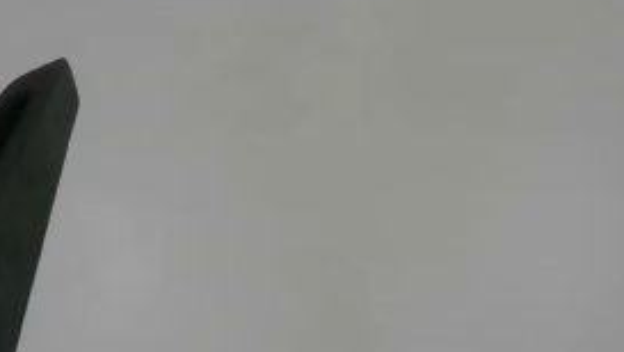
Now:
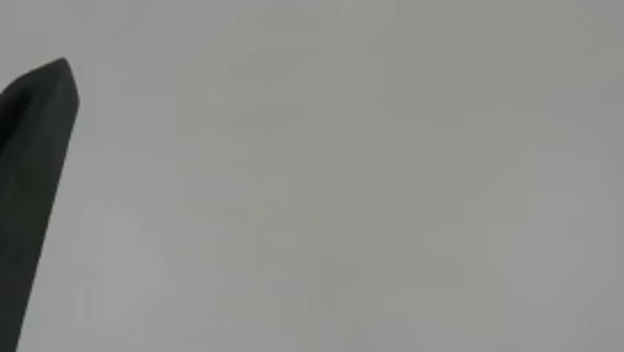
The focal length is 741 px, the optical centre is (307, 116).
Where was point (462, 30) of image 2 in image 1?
[460, 30]
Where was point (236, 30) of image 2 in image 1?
[234, 31]
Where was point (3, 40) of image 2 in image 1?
[1, 41]
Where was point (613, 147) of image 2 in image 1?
[611, 146]
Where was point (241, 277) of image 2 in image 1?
[239, 278]
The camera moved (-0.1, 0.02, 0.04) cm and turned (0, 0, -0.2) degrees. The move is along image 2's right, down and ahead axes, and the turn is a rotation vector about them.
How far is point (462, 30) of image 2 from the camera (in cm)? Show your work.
Same point in image 1: (460, 30)
Lens distortion: small
With the camera's turn undone = (460, 30) rotated by (0, 0, 0.2) degrees = (460, 31)
Disparity in x = 460 − 462 = -2 px, too small to triangulate
Estimated depth ≈ 36.7 cm
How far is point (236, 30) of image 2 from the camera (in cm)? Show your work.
Same point in image 1: (234, 31)
Lens distortion: small
With the camera's turn undone = (234, 31) rotated by (0, 0, 0.2) degrees = (234, 31)
Disparity in x = 234 − 236 = -2 px, too small to triangulate
Estimated depth ≈ 36.9 cm
